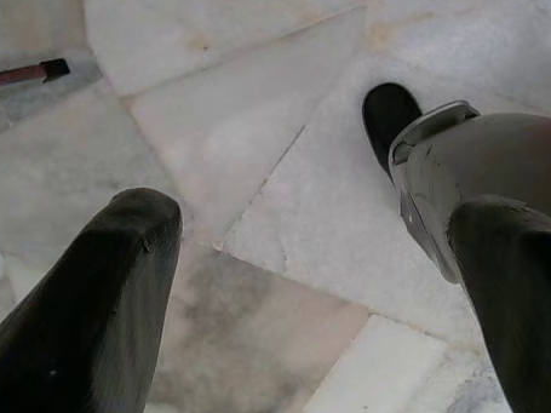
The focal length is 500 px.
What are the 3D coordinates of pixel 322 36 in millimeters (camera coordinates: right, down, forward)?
(58, -206, 586)

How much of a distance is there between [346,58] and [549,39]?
9.20 inches

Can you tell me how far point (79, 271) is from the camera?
0.066 m

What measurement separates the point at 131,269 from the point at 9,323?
0.016m

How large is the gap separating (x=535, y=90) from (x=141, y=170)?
0.512 meters

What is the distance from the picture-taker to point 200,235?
68.0cm

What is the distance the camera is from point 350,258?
0.648 m

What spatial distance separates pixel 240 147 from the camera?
0.638 meters

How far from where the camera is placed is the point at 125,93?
649 mm

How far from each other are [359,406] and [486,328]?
67.3cm

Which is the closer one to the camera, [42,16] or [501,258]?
[501,258]

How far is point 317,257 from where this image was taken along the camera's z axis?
0.656 metres

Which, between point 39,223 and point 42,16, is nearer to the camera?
point 42,16

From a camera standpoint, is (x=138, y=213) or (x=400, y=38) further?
(x=400, y=38)

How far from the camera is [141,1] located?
612mm

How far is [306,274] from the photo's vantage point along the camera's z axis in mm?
665

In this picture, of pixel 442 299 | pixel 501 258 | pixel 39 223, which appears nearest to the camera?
pixel 501 258

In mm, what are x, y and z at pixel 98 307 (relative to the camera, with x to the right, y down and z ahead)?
(-22, 13, 62)

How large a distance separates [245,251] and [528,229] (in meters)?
0.602

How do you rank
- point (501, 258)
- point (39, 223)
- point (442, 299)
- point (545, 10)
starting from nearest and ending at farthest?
point (501, 258) < point (545, 10) < point (442, 299) < point (39, 223)

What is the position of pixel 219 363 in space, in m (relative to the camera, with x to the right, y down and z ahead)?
(-0.081, 0.230, 0.728)

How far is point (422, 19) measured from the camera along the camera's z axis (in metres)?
0.564

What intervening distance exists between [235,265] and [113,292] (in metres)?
0.622
